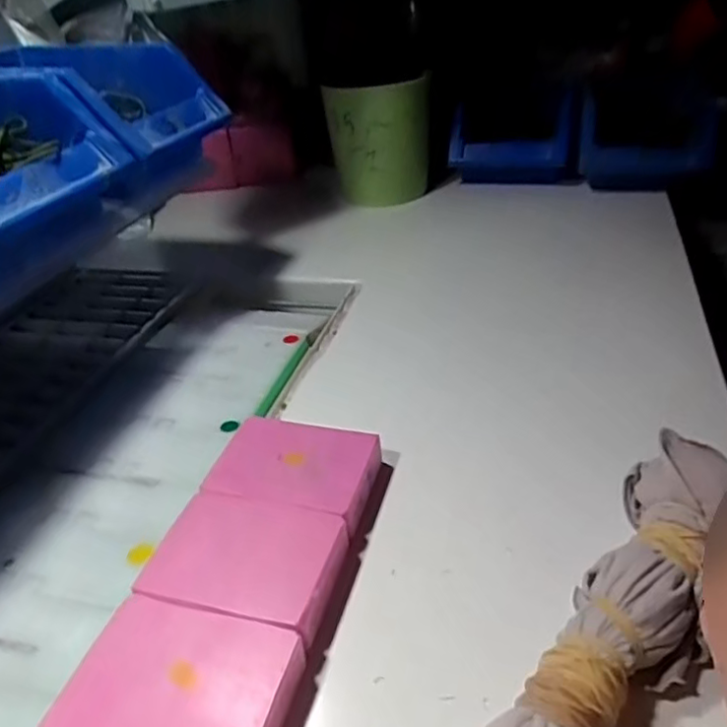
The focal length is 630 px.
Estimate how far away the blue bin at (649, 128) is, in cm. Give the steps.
Edge pixels: (580, 134), (717, 134)
Actual span ≈ 13.5 cm
Span in the image = 717 - 580 = 137 px
Depth = focal length × actual span / span in the image = 630 × 13.5 / 137 = 62.1 cm
